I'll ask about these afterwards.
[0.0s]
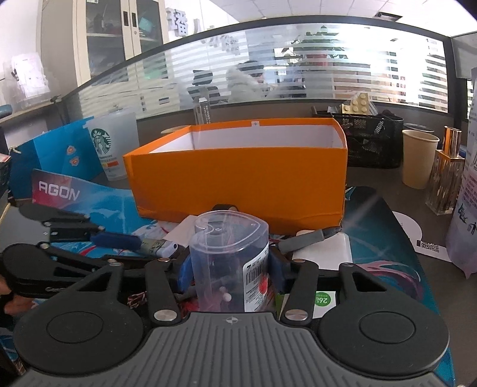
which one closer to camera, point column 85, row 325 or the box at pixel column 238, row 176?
Point column 85, row 325.
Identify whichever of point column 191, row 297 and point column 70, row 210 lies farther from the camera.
Point column 70, row 210.
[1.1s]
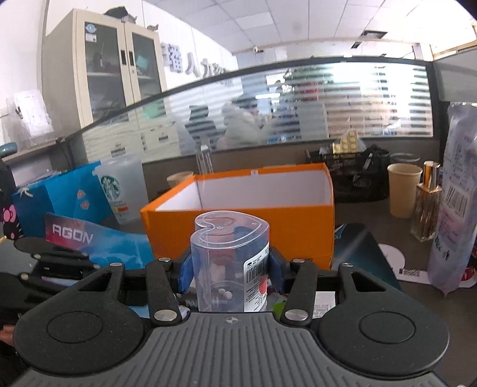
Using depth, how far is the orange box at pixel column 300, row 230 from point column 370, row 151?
14.4 inches.
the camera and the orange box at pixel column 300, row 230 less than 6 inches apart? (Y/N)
N.
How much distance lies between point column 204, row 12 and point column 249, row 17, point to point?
30.0 inches.
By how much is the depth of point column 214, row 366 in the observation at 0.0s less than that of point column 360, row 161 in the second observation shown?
15.7 inches.
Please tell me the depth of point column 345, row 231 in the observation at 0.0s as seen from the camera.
9.3 inches.
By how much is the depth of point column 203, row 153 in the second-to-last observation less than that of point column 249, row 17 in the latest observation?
92.7 inches.
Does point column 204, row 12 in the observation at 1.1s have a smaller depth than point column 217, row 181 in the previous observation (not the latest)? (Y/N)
N.
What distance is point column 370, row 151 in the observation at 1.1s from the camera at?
18.2 inches.
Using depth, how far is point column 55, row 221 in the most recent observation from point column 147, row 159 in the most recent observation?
15.4 inches.
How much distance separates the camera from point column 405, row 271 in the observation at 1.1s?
8.7 inches.
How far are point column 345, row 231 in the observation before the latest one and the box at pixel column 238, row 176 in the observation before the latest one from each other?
5.6 inches.
